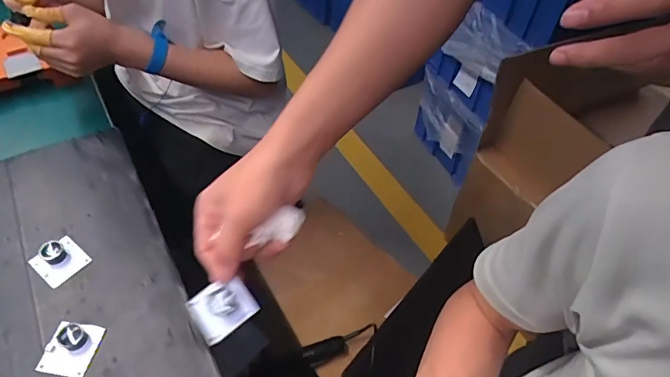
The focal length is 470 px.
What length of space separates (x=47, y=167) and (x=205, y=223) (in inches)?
11.55

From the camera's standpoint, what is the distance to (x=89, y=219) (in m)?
0.531

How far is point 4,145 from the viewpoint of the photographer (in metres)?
0.628

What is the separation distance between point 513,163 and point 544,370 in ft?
2.453

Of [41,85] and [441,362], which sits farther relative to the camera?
[41,85]

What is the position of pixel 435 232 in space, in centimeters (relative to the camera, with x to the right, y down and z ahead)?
(32.8, 14.2, 152.0)

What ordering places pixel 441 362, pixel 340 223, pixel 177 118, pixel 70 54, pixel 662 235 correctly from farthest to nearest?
pixel 340 223 > pixel 177 118 > pixel 70 54 > pixel 441 362 > pixel 662 235

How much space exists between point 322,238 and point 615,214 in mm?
943

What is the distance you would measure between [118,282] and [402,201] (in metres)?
1.149

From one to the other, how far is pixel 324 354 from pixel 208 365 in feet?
1.886

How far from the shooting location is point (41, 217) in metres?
0.527

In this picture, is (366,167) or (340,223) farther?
(366,167)

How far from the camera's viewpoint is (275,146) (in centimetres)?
40.1

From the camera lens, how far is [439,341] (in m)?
0.428

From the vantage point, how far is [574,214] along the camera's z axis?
0.280 meters

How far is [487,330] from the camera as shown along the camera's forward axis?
1.397 feet

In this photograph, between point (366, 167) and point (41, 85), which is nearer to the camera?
point (41, 85)

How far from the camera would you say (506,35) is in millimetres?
1160

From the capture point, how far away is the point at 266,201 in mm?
392

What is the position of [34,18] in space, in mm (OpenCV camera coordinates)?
(-377, -213, 586)

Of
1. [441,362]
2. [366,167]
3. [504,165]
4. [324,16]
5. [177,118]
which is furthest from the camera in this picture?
[324,16]

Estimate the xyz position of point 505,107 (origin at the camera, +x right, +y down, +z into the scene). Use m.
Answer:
(0.388, -0.183, 1.066)

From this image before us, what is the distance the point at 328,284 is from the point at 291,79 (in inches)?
40.99
